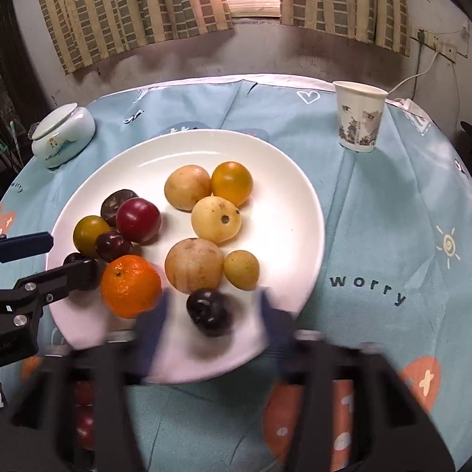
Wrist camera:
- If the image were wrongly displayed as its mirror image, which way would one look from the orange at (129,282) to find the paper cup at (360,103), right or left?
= left
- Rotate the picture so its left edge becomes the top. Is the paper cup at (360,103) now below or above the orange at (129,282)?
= below
